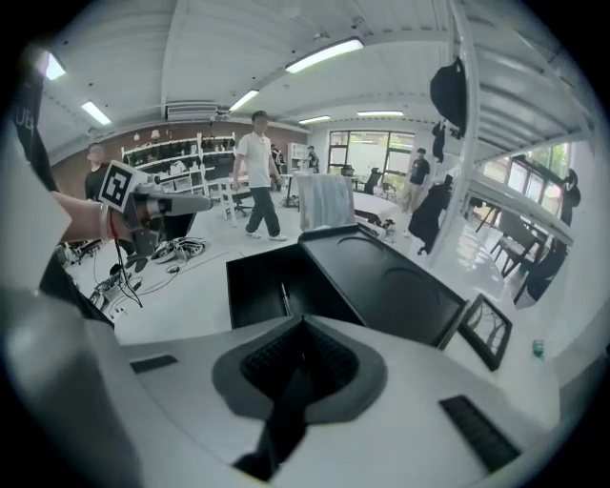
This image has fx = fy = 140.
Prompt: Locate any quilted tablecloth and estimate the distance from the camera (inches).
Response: This photo doesn't show any quilted tablecloth.

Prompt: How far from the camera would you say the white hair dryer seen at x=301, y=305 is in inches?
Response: I don't see any white hair dryer in this image.

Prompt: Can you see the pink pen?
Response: no

Prompt: Locate any box with one point.
Response: x=266, y=280

